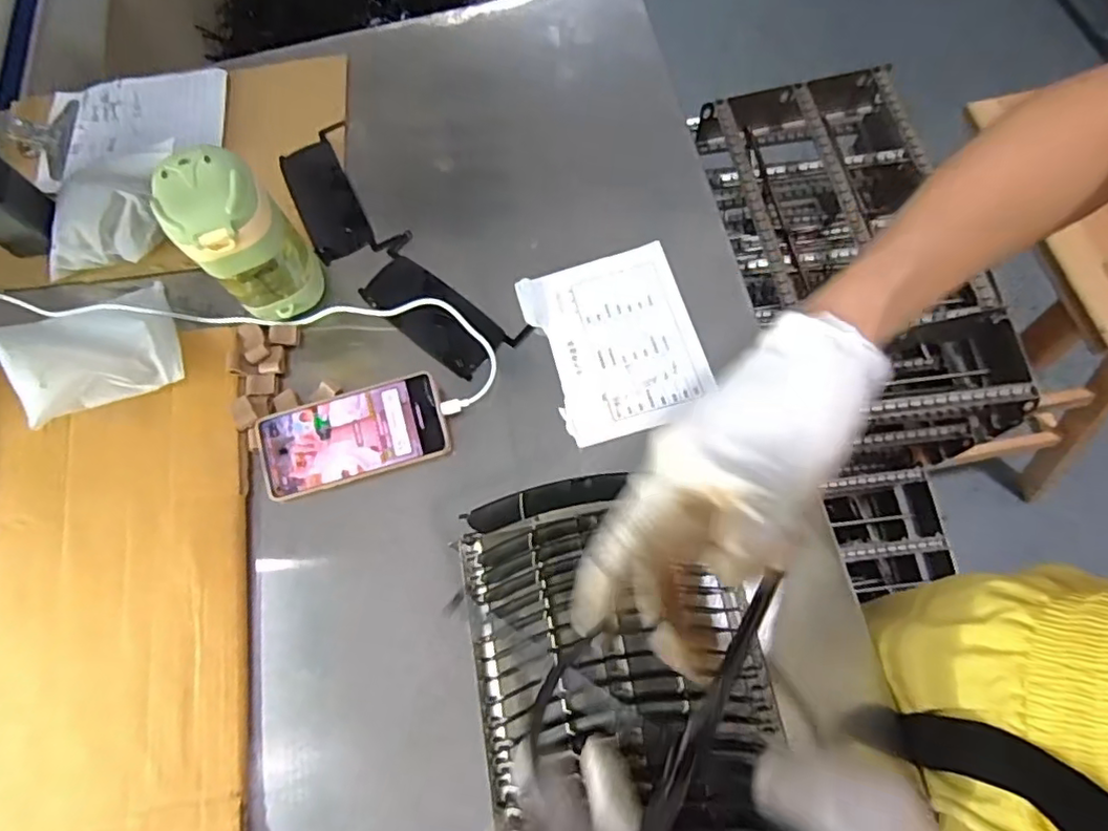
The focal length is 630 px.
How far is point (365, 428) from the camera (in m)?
0.541
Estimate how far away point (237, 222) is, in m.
0.510
